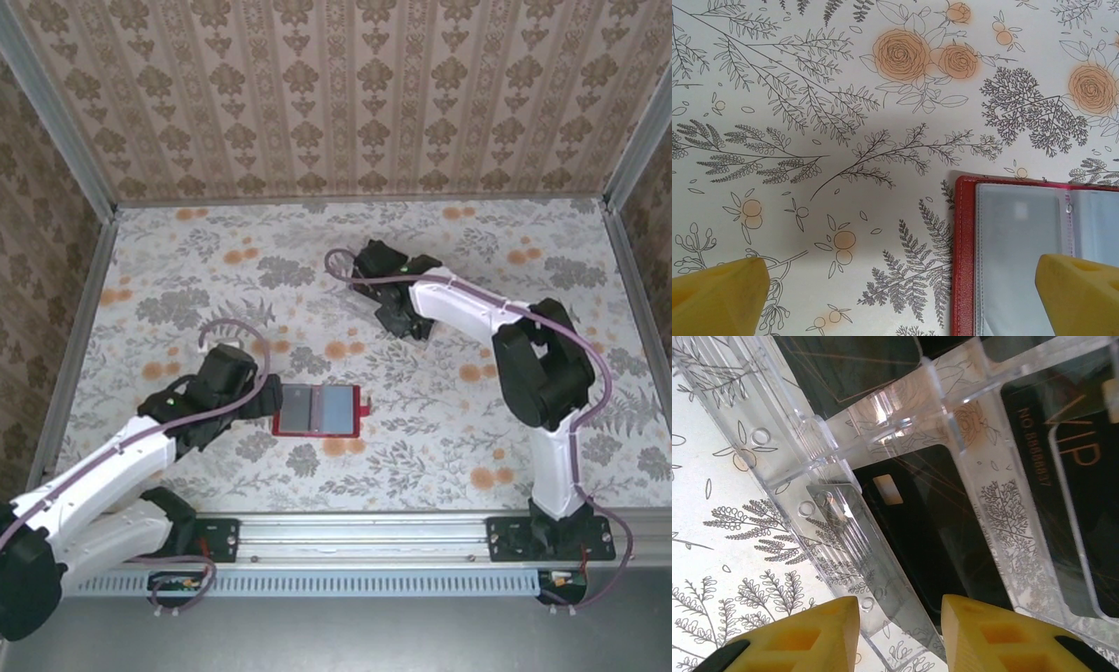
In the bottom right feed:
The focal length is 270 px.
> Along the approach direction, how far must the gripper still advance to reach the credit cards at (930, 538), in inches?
0.3
